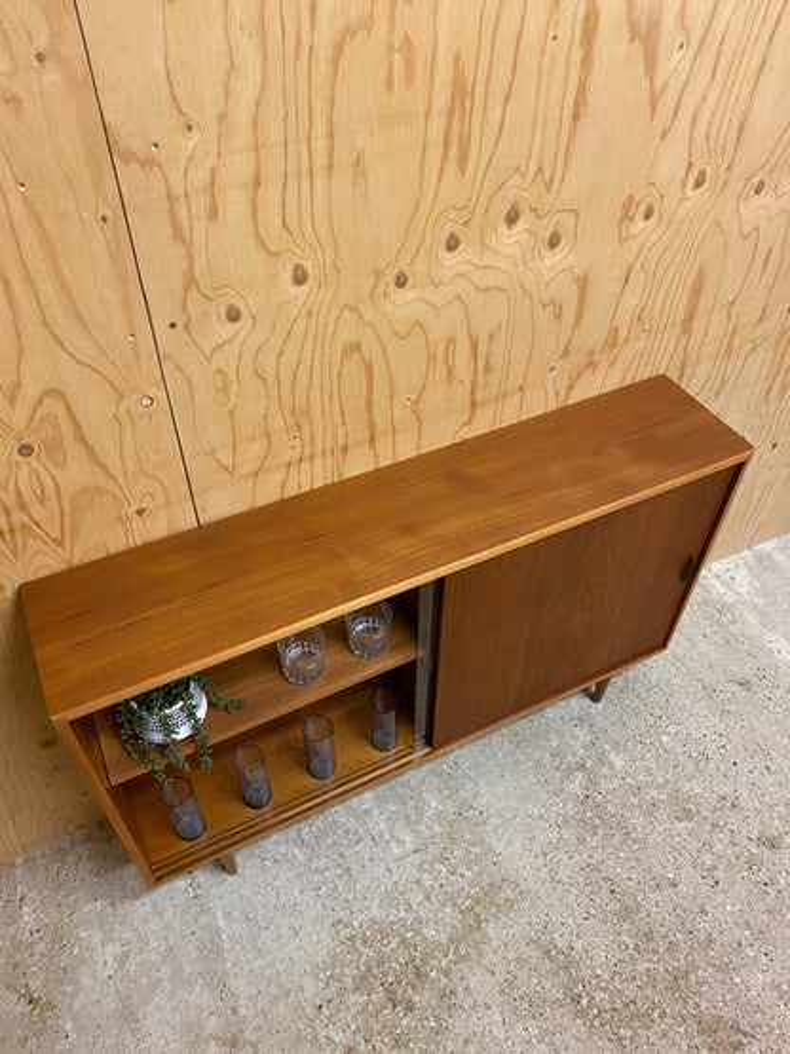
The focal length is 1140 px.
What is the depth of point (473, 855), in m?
2.367
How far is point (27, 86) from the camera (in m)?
1.463
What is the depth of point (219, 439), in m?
1.869
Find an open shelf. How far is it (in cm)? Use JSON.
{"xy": [264, 692], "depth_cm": 207.6}
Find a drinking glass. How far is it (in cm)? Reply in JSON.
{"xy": [253, 775], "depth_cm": 217.4}
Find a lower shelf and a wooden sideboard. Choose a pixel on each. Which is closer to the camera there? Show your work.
Lower shelf: pixel (283, 783), depth ~ 227.0 cm
Wooden sideboard: pixel (454, 578), depth ~ 193.6 cm
Compare the depths: 193.6 < 227.0
Closer: wooden sideboard
